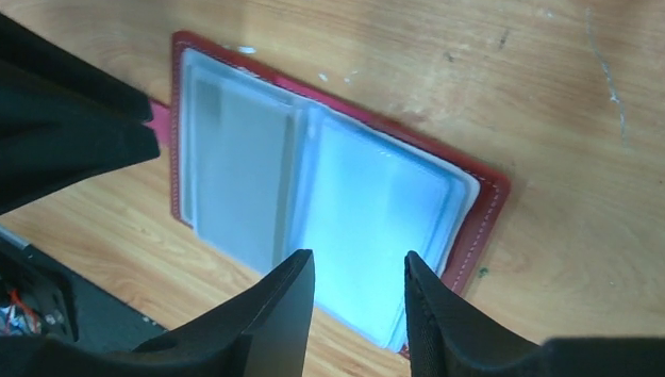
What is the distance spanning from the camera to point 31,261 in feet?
1.292

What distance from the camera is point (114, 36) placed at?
0.773 feet

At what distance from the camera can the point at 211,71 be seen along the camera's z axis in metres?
0.202

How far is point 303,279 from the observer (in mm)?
127

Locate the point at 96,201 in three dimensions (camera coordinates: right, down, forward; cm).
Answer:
(-15.2, 0.9, 31.0)

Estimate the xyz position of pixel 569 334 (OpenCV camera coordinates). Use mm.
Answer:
(91, 56, 166)

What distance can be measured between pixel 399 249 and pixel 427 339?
101 millimetres

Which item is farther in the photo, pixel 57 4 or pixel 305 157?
pixel 57 4

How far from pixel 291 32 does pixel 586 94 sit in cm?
10.9

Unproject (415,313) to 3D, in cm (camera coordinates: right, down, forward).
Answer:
(1.9, 2.9, 10.2)

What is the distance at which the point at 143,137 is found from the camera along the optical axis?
0.597 feet

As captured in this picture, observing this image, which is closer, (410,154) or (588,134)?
(588,134)

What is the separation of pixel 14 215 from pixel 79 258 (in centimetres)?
7.6

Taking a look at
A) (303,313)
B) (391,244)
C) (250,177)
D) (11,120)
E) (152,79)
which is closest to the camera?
(303,313)

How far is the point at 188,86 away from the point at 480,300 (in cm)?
15.8

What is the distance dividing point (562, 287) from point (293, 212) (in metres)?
0.115

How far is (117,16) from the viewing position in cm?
22.9

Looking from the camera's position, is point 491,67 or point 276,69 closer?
point 491,67

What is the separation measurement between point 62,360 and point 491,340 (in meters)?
0.062

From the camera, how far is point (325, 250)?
204mm

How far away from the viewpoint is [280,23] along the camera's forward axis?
7.14 inches

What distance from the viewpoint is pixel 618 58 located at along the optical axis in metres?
0.124

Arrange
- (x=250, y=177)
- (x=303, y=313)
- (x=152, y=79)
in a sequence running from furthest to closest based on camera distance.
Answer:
(x=152, y=79), (x=250, y=177), (x=303, y=313)
